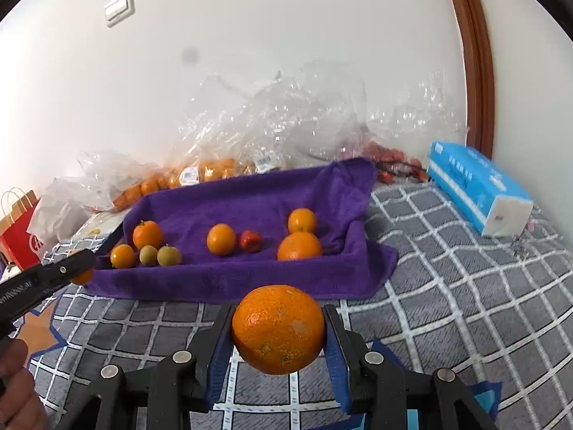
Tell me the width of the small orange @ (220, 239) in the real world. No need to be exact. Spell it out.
three centimetres
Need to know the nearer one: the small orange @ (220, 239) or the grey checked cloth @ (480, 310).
the grey checked cloth
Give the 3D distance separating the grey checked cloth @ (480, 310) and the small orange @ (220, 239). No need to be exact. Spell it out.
twenty-six centimetres
